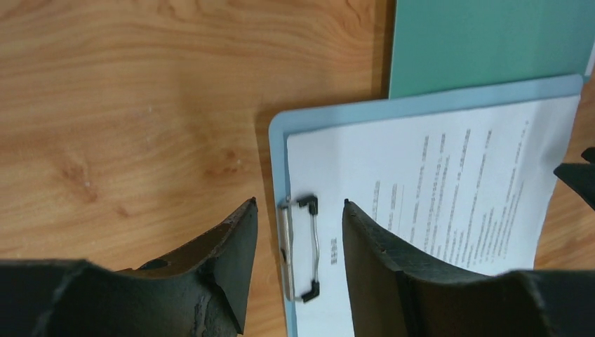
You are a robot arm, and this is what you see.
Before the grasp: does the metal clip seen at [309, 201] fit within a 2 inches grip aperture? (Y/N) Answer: Y
